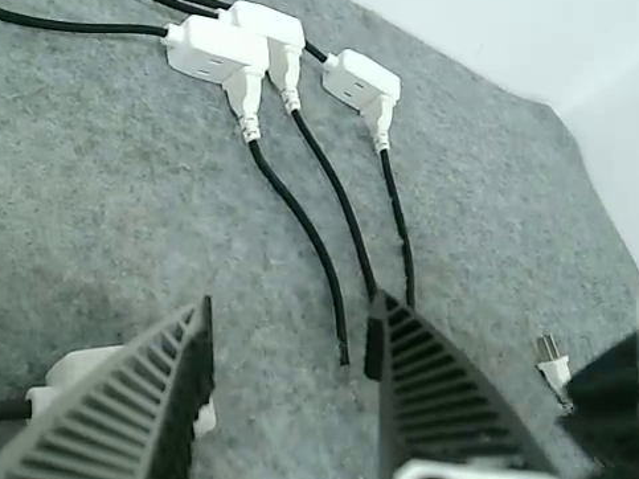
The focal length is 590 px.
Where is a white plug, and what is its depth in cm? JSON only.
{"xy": [211, 50], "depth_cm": 30.8}
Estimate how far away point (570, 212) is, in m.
0.60
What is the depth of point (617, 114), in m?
0.70
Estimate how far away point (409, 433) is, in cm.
9.0
